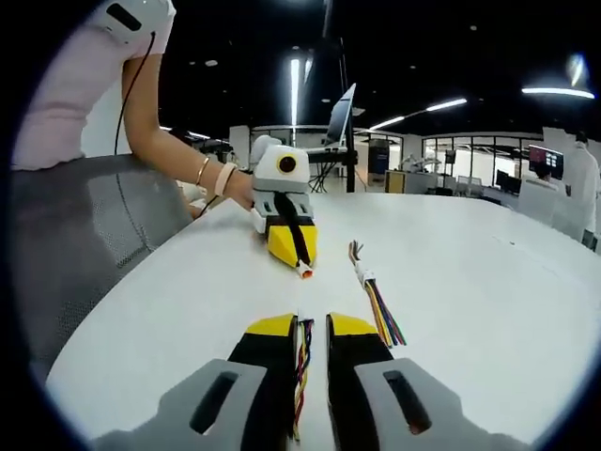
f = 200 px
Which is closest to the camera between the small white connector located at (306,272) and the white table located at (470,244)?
Between the small white connector located at (306,272) and the white table located at (470,244), the one closer to the camera is the small white connector.
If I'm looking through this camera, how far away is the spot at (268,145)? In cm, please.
The distance from the camera to the spot at (268,145) comes out to 26.0 cm.
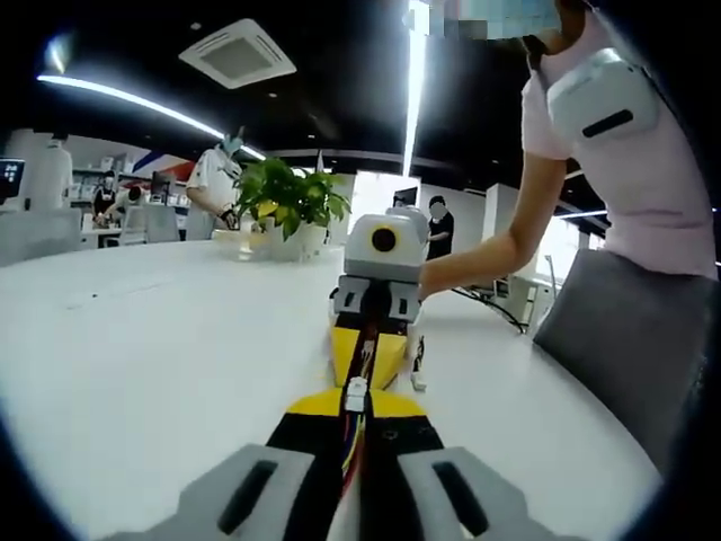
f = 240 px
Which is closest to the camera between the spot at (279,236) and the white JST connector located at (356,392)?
Between the spot at (279,236) and the white JST connector located at (356,392), the one closer to the camera is the white JST connector located at (356,392).
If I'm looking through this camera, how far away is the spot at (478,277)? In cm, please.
The distance from the camera to the spot at (478,277) comes out to 32.4 cm.
